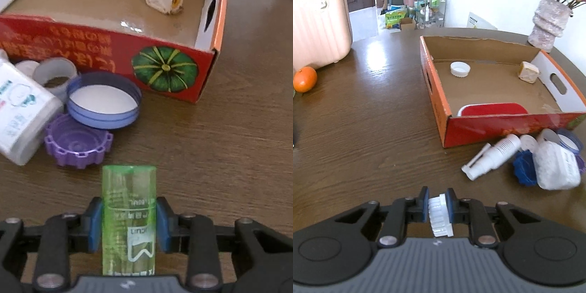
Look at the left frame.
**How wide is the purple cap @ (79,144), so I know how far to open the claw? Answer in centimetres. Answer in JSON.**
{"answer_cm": 3.6}

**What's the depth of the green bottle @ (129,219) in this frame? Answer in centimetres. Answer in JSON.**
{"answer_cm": 12.8}

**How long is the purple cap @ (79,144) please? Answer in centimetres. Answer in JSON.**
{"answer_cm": 5.2}

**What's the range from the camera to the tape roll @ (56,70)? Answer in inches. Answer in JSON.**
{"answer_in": 10.1}

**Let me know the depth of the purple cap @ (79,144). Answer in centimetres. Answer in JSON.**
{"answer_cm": 20.2}

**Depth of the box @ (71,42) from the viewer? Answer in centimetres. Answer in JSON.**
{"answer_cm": 22.8}

